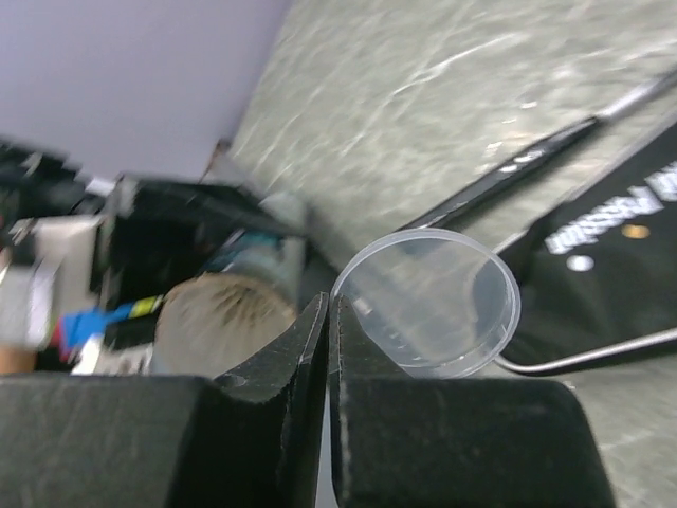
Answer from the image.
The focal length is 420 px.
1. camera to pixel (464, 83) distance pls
17.0 inches
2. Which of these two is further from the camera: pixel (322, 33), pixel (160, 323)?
pixel (322, 33)
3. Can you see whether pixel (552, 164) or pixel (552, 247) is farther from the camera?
pixel (552, 164)
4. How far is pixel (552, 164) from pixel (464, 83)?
5.4 inches
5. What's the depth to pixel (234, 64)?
29.5 inches
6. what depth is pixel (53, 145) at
26.2 inches
